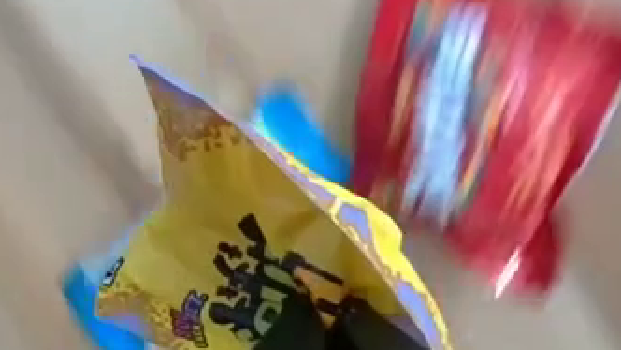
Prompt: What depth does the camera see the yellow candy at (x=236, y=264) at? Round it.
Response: around 0.11 meters

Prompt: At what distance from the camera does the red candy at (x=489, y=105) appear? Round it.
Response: around 0.17 meters

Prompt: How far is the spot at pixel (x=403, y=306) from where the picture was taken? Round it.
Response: around 0.09 meters

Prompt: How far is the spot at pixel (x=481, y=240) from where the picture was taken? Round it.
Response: around 0.17 meters

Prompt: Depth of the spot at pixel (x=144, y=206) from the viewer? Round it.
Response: around 0.18 meters

